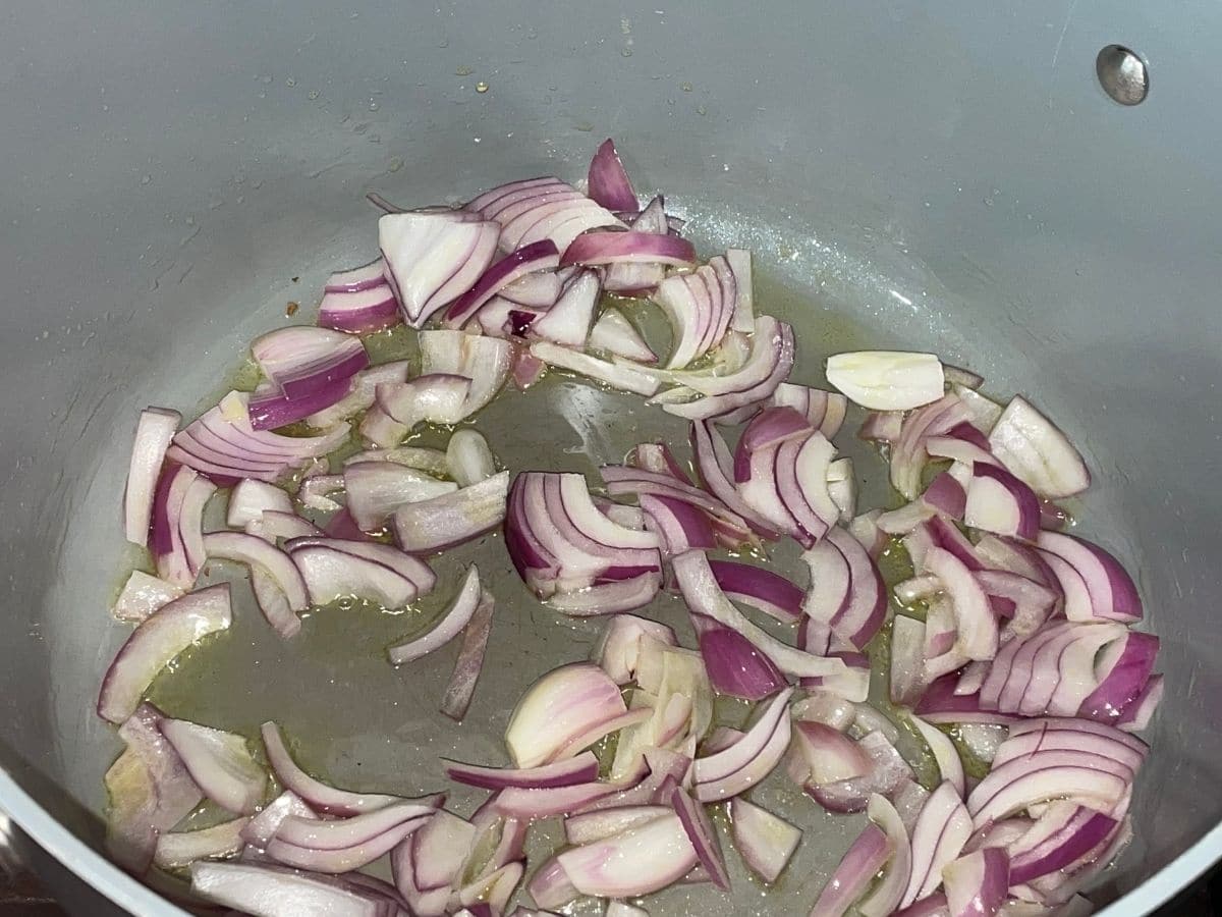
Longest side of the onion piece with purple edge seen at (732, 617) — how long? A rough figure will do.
2 in
